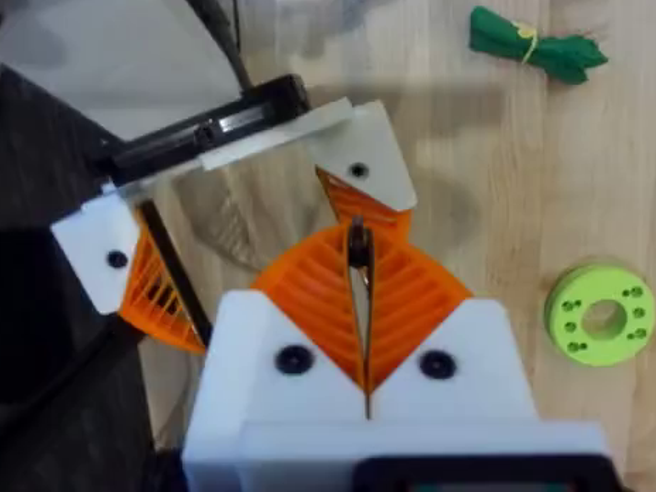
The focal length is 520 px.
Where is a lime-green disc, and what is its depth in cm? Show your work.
Location: (598, 282)
Opposite edges: (545, 315), (655, 315)
Span in pixels = 655 - 545 = 110 px
Actual span: about 9.1 cm
Depth = focal length * actual span / span in pixels = 520 * 9.1 / 110 = 43.0 cm
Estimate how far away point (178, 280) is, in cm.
27.6
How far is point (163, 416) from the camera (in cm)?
48.7
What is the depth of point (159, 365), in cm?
47.4
